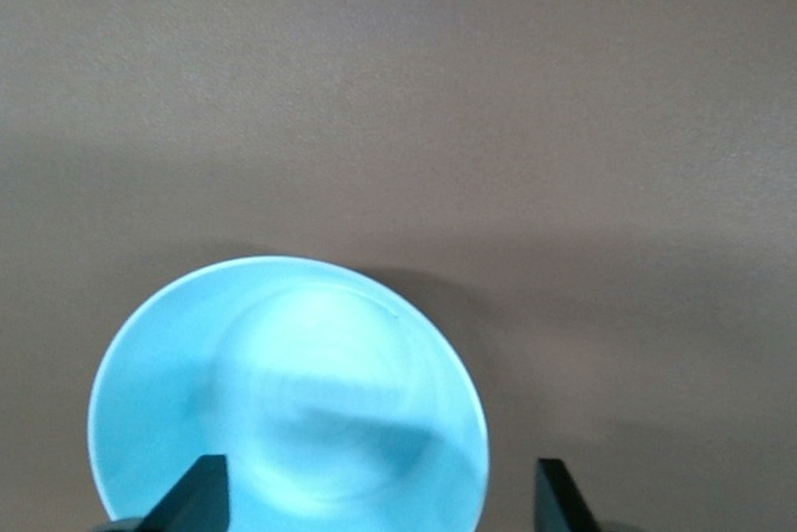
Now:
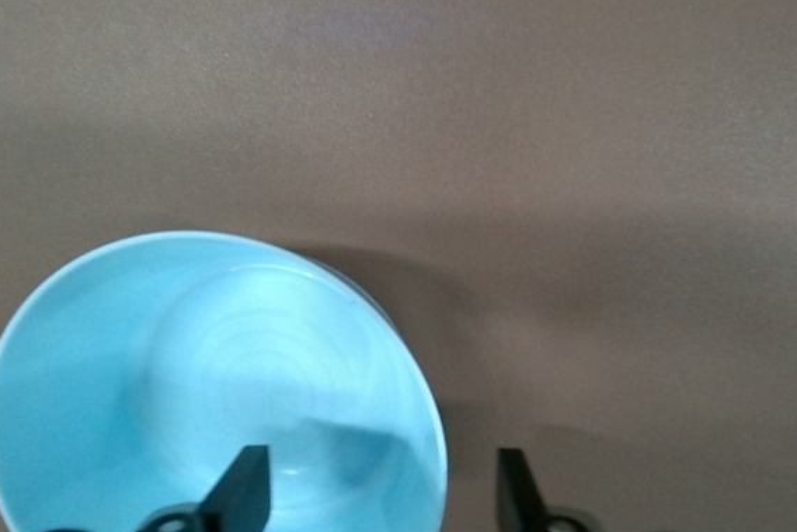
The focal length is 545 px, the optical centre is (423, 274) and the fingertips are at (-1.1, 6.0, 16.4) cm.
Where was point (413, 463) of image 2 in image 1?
[451, 458]
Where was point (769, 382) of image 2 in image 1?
[761, 385]
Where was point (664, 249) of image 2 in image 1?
[668, 269]
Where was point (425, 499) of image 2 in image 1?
[465, 491]
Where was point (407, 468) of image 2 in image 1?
[446, 463]
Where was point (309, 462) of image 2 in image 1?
[356, 457]
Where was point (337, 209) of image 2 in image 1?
[384, 235]
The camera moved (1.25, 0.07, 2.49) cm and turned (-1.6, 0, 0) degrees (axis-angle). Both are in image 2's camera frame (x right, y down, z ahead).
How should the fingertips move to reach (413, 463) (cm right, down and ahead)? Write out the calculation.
Same point in image 1: (451, 458)
Lens distortion: small
With the camera's turn undone = (451, 458) rotated by (1.6, 0, 0) degrees = (451, 441)
Parallax in x = 451 − 413 = 38 px
Pixels from centre = 451 − 423 = 28 px
Depth = (focal length × move right − pixels from centre × move ahead) / parallax = (545 × 1.25 − 28 × 2.49) / 38 = (681.25 − 69.72) / 38 = 611.53 / 38 = 16.1 cm
Right of the camera = (x − centre x) × depth / focal length = (413 − 423) × 16.1 / 545 = -0.3 cm
Down from the camera = (y − centre y) × depth / focal length = (463 − 274) × 16.1 / 545 = 5.6 cm
From the fingertips = (right, down, depth) − fingertips = (-0.3, 5.6, 16.1) − (-1.1, 6.0, 16.4) = (0.8, -0.4, -0.3) cm
If I closed now, would that point be between the fingertips? yes
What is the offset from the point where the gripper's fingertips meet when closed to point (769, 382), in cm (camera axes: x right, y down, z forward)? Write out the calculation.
Same point in image 1: (761, 385)
Lens distortion: small, but the shift is too small to rely on once the turn is undone
Depth ≈ 16.8 cm
Right of the camera ≈ 10.8 cm
Down from the camera ≈ 3.4 cm
From the fingertips = (right, down, depth) − fingertips = (10.8, 3.4, 16.8) − (-1.1, 6.0, 16.4) = (11.9, -2.6, 0.4) cm
If I closed now, would that point be between the fingertips? no
